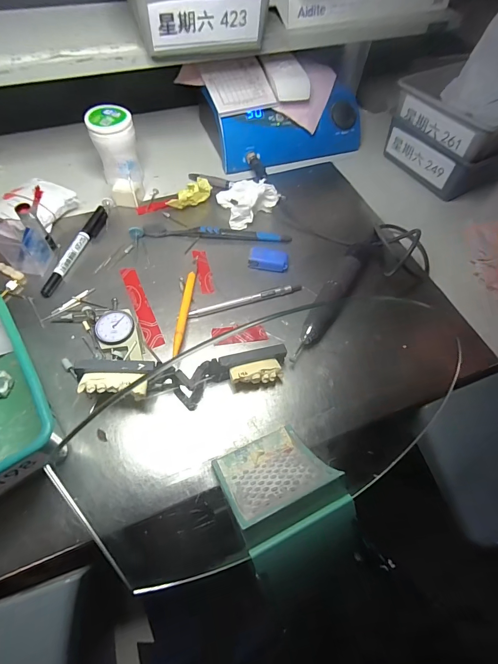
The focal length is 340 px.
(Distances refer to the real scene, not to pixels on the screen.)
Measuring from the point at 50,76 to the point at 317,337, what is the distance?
0.397 metres

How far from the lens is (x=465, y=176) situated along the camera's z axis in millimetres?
452

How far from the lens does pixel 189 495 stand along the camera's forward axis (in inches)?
10.98

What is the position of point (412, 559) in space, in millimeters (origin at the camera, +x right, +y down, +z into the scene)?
(171, 237, 357)

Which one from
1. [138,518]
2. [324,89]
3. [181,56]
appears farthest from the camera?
[324,89]

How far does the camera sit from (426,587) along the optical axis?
0.343 m

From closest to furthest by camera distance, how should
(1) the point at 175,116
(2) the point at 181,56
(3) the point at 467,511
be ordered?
(3) the point at 467,511 → (2) the point at 181,56 → (1) the point at 175,116

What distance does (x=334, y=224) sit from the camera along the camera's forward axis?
1.478 feet

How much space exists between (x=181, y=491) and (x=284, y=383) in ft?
0.426

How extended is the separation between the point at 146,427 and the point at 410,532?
30.0 cm

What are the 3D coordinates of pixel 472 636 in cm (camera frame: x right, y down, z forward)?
(20.3, 27.6, 31.0)

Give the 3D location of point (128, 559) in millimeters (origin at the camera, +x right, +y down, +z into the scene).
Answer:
(-126, 239, 360)

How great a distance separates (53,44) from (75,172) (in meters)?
0.143

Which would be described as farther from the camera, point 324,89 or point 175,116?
point 175,116

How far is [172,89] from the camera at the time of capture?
22.01 inches

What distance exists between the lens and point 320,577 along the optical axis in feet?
1.212

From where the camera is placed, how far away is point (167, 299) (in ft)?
1.235

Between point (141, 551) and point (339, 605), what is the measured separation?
0.215 metres

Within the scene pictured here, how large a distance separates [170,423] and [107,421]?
55mm

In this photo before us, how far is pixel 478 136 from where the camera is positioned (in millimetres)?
421

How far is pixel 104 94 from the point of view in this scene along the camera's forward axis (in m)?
0.533

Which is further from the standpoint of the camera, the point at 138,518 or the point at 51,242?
the point at 51,242

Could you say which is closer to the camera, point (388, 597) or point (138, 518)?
point (138, 518)
